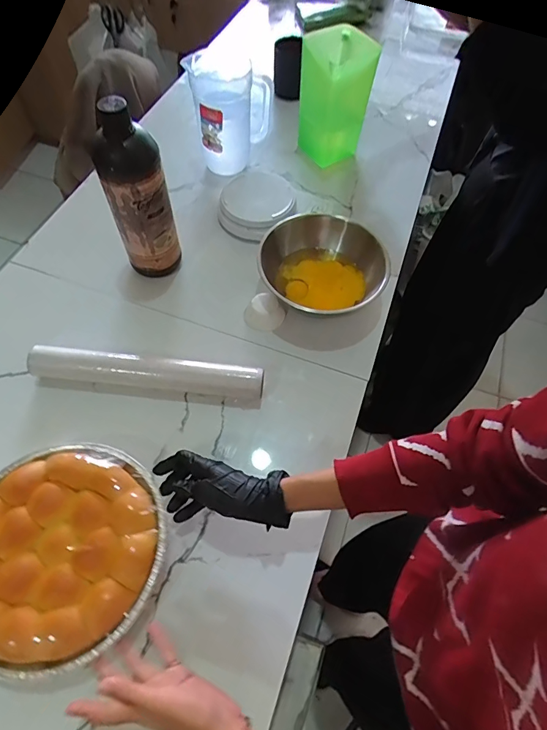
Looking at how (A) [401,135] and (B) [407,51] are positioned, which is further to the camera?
(B) [407,51]

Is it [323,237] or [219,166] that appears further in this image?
[219,166]

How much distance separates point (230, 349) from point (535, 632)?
1.564 ft

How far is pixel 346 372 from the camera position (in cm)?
59.9

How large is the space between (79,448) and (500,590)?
44.0 centimetres

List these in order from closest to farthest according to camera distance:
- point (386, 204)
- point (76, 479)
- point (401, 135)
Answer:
point (76, 479) → point (401, 135) → point (386, 204)

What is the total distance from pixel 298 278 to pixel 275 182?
18.5 centimetres

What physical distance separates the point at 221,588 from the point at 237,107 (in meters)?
0.724

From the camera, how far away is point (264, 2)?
4.169 feet

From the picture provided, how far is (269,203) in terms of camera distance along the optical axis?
0.725 metres

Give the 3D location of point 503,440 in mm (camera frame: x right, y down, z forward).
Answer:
(176, 58, 319)

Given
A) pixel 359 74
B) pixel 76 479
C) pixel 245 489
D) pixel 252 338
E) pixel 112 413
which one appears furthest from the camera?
pixel 359 74

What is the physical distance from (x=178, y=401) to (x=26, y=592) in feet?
0.851

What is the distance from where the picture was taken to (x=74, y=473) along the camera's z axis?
477mm

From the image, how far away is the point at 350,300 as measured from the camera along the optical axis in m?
0.663

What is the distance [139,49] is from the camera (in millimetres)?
1463

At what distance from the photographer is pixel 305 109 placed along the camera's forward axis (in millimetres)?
783

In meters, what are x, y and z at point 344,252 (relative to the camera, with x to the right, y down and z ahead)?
(0.113, -0.179, 0.668)

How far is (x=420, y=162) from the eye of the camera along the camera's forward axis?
899mm

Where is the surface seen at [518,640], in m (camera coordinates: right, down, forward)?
(0.143, 0.160, 0.244)

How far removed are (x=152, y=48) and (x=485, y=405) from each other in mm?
1698

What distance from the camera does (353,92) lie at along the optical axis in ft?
2.377

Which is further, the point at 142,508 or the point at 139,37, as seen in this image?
the point at 139,37
